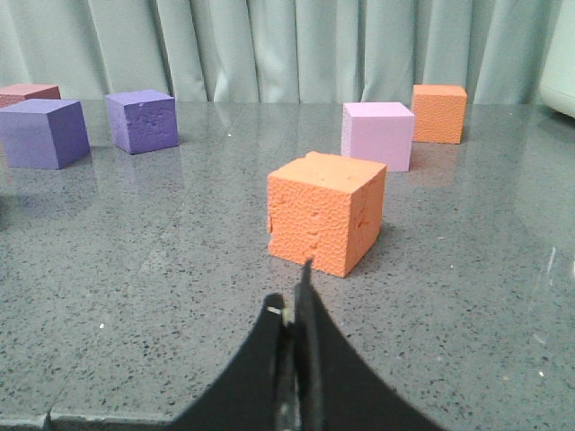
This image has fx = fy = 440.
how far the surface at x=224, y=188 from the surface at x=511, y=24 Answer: 0.550 m
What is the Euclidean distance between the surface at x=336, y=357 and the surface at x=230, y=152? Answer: 0.452 m
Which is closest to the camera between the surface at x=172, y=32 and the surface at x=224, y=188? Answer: The surface at x=224, y=188
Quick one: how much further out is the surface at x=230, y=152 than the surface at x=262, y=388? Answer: 0.446 m
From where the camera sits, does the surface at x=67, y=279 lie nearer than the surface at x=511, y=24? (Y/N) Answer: Y
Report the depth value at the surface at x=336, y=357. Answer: 0.081 m
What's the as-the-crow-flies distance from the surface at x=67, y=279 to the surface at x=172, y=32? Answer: 0.542 m
